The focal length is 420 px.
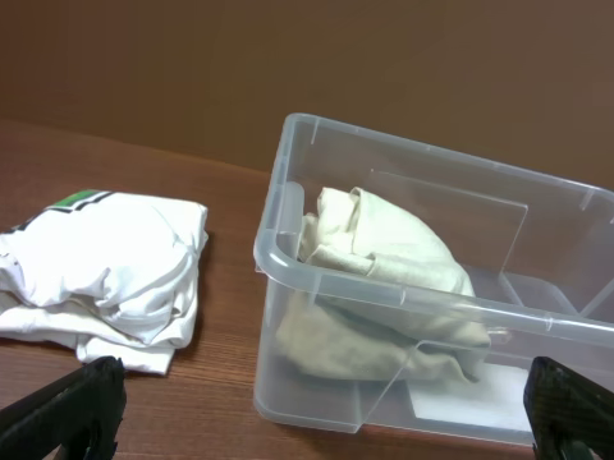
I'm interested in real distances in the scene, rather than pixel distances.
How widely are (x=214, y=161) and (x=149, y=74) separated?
0.14m

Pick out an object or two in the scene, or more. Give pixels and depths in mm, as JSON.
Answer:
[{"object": "container", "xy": [321, 409], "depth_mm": 265}]

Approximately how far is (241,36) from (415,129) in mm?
265

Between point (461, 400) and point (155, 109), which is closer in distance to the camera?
point (461, 400)

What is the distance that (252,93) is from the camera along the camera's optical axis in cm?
56.4

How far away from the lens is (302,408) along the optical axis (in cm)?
26.5

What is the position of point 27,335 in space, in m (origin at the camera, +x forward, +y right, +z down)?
(0.283, -0.185, 0.070)

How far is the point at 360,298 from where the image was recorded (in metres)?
0.20

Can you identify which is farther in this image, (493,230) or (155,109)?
(155,109)

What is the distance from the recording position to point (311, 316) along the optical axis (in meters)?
0.22

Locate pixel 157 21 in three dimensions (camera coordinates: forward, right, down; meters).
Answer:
(0.518, -0.182, -0.257)

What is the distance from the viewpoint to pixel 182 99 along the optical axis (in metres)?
0.57

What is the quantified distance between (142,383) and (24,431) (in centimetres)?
23.1

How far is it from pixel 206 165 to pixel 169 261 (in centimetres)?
29.6

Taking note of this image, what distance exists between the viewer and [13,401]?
252 mm

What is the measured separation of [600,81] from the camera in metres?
0.55

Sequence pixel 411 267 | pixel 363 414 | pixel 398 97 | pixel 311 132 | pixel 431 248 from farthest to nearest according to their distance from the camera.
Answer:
pixel 398 97, pixel 311 132, pixel 431 248, pixel 411 267, pixel 363 414

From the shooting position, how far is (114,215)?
1.210 ft
